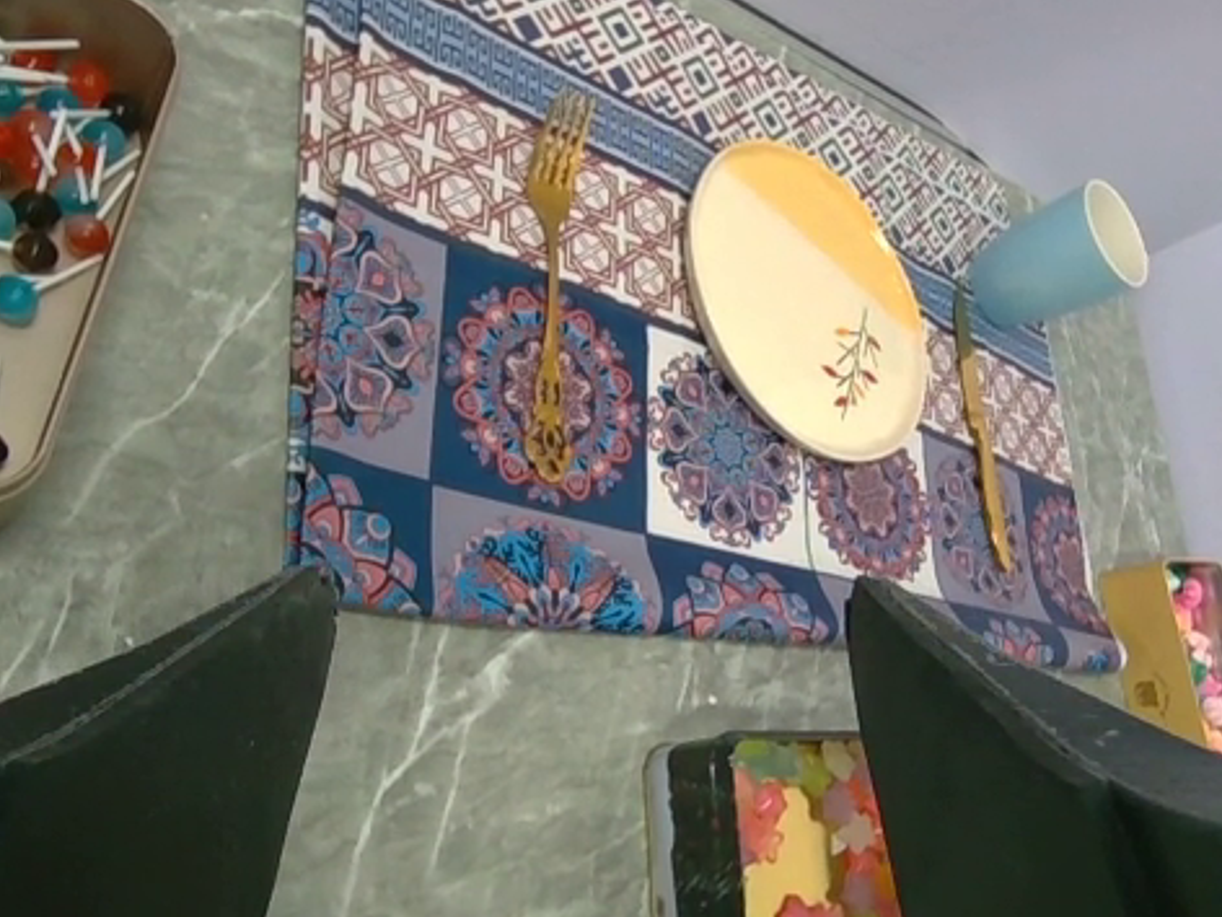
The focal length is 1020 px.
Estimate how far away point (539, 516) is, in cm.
45.5
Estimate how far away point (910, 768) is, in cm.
11.6
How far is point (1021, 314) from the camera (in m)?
0.757
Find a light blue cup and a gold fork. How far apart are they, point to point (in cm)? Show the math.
Light blue cup: pixel (1073, 255), depth ≈ 69.7 cm
Gold fork: pixel (560, 146), depth ≈ 52.3 cm
Gap across the image ≈ 34.3 cm
Depth gap = 69.7 − 52.3 = 17.4 cm
Straight-line distance = √(gap across the image² + depth gap²) = √(34.3² + 17.4²) = 38.5 cm
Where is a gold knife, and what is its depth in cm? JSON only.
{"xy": [961, 299], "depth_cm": 75.1}
